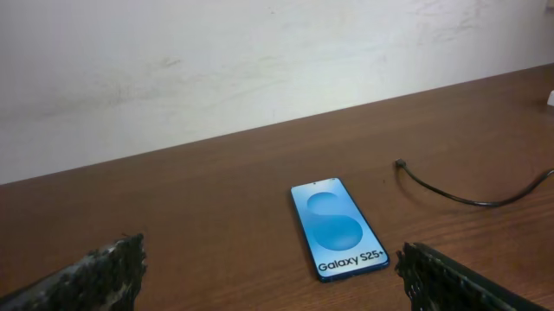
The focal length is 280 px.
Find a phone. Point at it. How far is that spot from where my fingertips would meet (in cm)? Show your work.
Where the fingertips would meet: pixel (274, 255), depth: about 9.5 cm
Phone: pixel (347, 250), depth: about 30.1 cm
Ahead = object depth - fingertip depth = 30.1 - 9.5 = 20.6 cm
Right of the fingertips: about 7.6 cm
Down from the fingertips: about 6.7 cm
Total distance = sqrt(ahead^2 + right^2 + down^2) = sqrt(20.6^2 + 7.6^2 + 6.7^2) = 23.0 cm
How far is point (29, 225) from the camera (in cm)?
43.5
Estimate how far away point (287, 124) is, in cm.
63.0
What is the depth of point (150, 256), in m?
0.34
